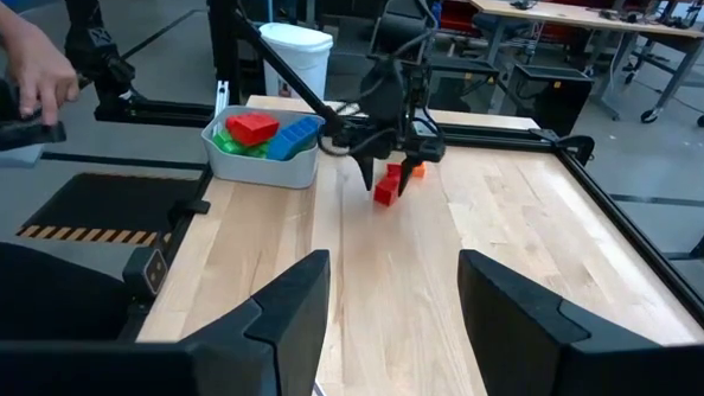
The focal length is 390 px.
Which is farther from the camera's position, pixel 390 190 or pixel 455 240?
pixel 390 190

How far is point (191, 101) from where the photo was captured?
9.028 feet

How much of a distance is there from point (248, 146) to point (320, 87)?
191.1 cm

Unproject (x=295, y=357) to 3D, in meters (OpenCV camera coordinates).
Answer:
(-0.011, 0.030, 0.072)

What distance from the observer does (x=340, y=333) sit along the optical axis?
0.454 meters

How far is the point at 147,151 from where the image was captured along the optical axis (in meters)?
2.271

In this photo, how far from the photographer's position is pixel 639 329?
1.624 ft

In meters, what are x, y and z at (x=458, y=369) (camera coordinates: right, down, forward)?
(0.120, 0.193, 0.431)

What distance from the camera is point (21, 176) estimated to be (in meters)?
1.977

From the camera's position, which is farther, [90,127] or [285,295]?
[90,127]

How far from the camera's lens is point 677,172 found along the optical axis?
8.515ft

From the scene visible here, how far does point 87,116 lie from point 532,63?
3723 mm

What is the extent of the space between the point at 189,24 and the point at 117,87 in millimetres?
4011

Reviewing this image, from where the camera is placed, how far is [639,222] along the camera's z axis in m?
2.110

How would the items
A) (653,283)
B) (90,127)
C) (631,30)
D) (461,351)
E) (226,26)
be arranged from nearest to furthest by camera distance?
(461,351), (653,283), (226,26), (90,127), (631,30)

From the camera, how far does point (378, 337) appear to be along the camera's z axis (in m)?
0.456

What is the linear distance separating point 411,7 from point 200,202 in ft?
1.429
